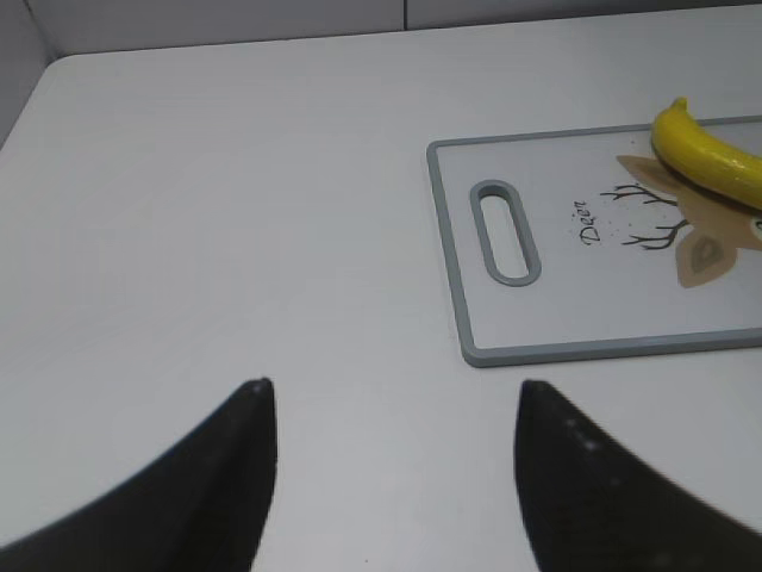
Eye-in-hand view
> Compute the lateral displacement of the board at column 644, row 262 from the center of the fingertips.
Right 18.4 centimeters.
> Compute the lateral displacement of the grey handle from the center of the fingertips.
Right 9.2 centimeters.
> Advance the TCP 72 centimeters along its approach direction: would it remain short of the grey handle?
No.
> How far is the board in front of your fingers, counting only the gripper's forward direction?
~29.8 centimeters.
